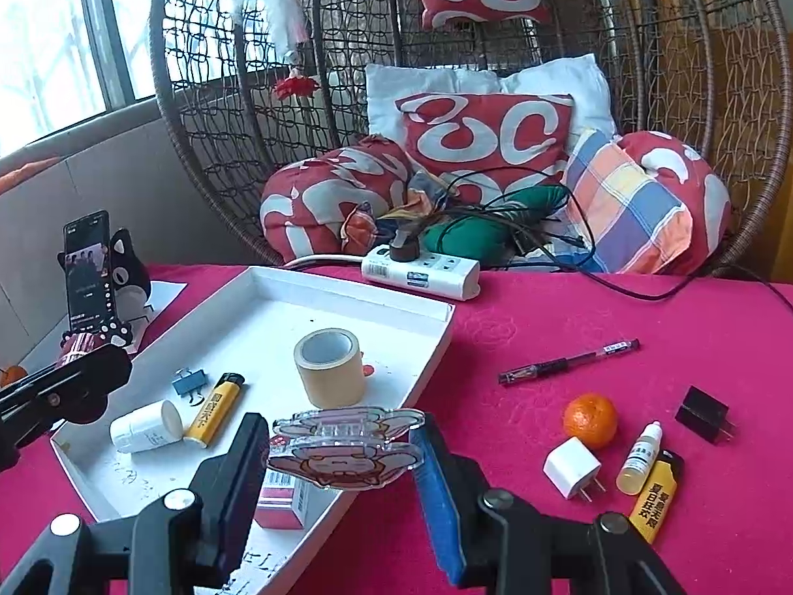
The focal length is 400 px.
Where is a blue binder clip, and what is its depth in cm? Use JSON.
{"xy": [189, 383], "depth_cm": 36.2}
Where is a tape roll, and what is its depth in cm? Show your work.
Pixel: (329, 366)
Endpoints: (300, 377), (362, 360)
Apparent span = sqrt((362 - 300)^2 + (377 - 360)^2) = 64 px
Physical span ≈ 4.9 cm
Distance = focal length * physical span / apparent span = 400 * 4.9 / 64 = 30.6 cm
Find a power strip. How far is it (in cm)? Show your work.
Pixel: (419, 272)
Endpoints: (361, 262), (479, 283)
Apparent span = sqrt((479 - 361)^2 + (283 - 262)^2) = 120 px
Physical span ≈ 13.2 cm
Distance = focal length * physical span / apparent span = 400 * 13.2 / 120 = 44.0 cm
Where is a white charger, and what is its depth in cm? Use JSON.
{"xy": [570, 471], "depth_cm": 20.5}
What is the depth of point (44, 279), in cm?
50.3
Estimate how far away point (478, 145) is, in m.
0.721
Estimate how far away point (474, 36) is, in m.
0.777
